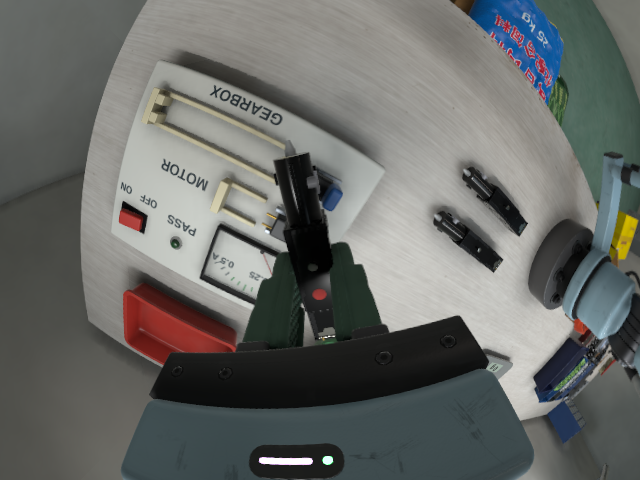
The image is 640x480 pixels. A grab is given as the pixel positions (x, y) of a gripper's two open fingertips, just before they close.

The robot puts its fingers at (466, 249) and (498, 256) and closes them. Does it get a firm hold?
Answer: No

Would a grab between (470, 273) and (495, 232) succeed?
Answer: Yes

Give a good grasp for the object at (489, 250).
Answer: [[456, 254], [477, 225]]

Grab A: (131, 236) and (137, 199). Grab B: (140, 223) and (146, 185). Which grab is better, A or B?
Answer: A

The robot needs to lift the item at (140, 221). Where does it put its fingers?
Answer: [[130, 232], [134, 201]]

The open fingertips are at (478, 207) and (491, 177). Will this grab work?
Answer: Yes

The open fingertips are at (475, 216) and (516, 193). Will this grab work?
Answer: Yes

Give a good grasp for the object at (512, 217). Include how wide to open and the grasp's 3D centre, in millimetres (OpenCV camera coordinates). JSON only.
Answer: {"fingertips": [[484, 216], [503, 186]], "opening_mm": 46, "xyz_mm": [210, -47, 241]}

